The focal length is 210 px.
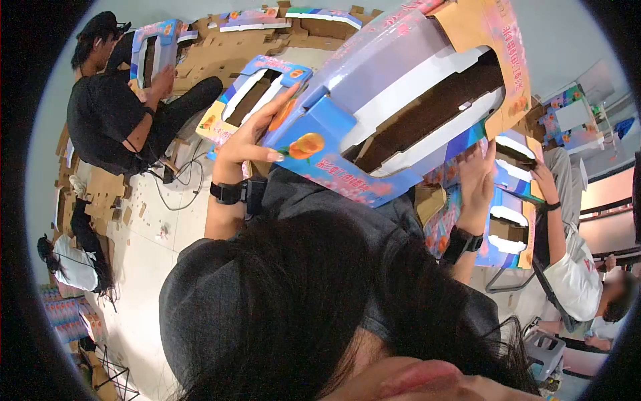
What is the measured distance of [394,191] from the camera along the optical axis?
1.210 feet

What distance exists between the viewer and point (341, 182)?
33.7cm

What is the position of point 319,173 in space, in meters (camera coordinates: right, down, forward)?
(-0.026, -0.038, 0.313)

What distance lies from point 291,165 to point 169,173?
100.0cm

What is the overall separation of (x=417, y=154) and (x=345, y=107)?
0.149 metres

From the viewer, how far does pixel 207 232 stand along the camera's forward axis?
30.9 centimetres

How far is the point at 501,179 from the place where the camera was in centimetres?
50.4

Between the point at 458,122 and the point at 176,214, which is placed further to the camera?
the point at 176,214

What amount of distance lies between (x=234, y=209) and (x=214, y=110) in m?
0.442

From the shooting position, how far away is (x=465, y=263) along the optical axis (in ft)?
1.102

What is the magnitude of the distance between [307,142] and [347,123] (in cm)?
5.6

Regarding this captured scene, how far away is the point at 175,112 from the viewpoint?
825 mm

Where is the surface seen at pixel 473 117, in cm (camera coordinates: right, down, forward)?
(20.7, -12.3, 24.1)

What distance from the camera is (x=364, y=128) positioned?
0.832 feet

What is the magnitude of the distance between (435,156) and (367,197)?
0.145m

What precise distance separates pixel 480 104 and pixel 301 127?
258 mm

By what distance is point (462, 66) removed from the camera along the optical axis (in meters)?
0.174

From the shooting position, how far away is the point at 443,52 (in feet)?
0.533

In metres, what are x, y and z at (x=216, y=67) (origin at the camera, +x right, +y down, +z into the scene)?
(-0.770, -0.834, 0.936)
